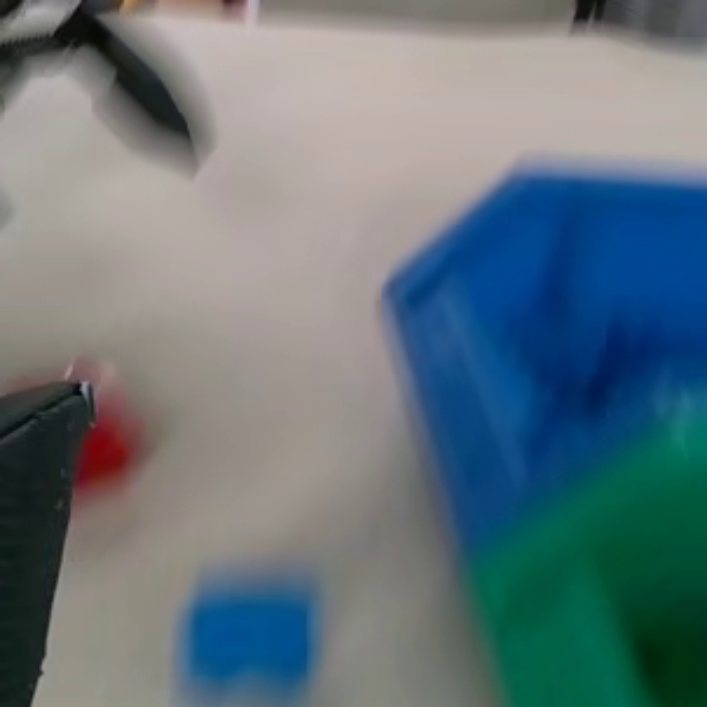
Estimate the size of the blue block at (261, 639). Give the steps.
Physical size ≈ 3.1 cm
Edge pixels: (183, 639), (314, 639)
Size in the image = 314 - 183 = 131 px
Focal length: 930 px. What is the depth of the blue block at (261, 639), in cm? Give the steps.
Distance from the camera = focal length × physical size / size in the image = 930 × 3.1 / 131 = 22.0 cm
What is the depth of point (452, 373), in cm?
27.0
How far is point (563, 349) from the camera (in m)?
0.318
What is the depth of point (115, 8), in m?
0.324
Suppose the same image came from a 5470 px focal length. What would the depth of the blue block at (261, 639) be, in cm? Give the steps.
Distance from the camera = focal length × physical size / size in the image = 5470 × 3.1 / 131 = 129.4 cm
